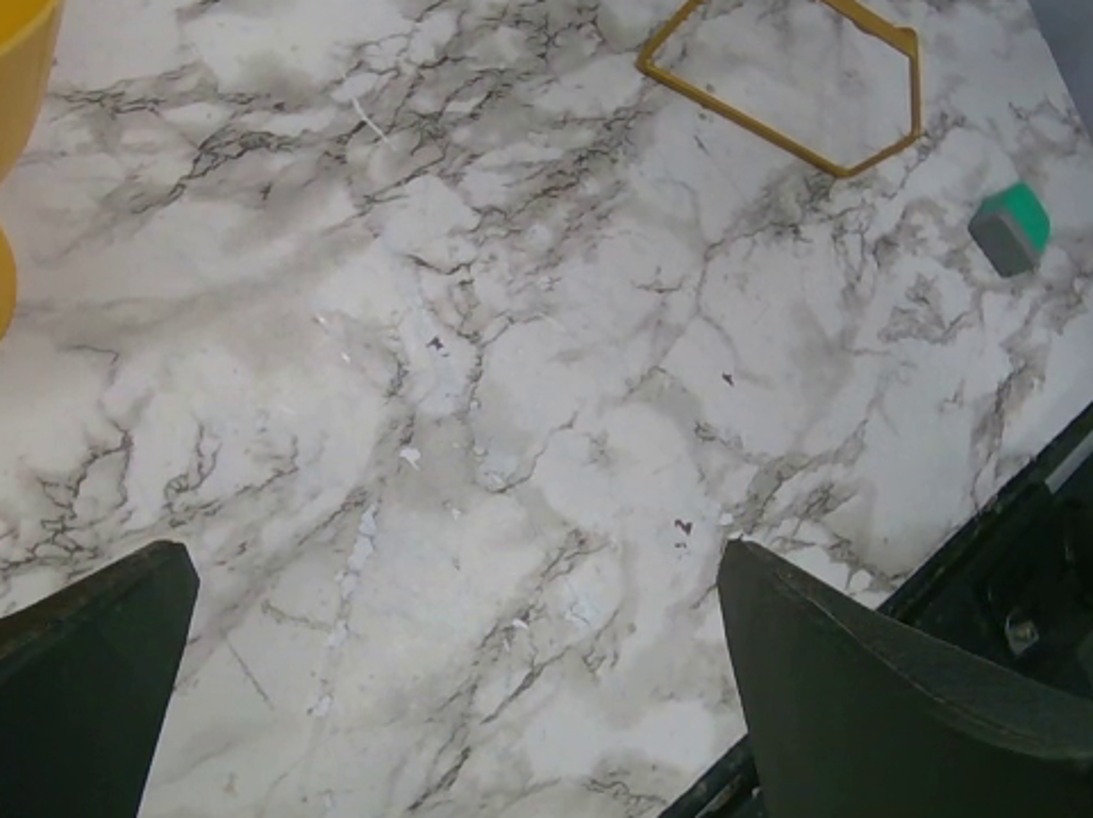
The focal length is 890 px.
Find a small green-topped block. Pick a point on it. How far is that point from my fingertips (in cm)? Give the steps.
Where the fingertips would meet: at (455, 562), depth ≈ 14.9 cm
Small green-topped block: at (1012, 221), depth ≈ 54.0 cm
Ahead = object depth - fingertip depth = 54.0 - 14.9 = 39.1 cm
Right of the fingertips ≈ 32.3 cm
Down from the fingertips ≈ -15.8 cm
Total distance = √(ahead² + right² + down²) = √(39.1² + 32.3² + (-15.8)²) = 53.1 cm
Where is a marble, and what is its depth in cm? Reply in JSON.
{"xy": [421, 319], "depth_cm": 35.0}
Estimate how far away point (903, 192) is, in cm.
52.6
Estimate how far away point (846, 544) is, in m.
0.44
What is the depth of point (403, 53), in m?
0.37
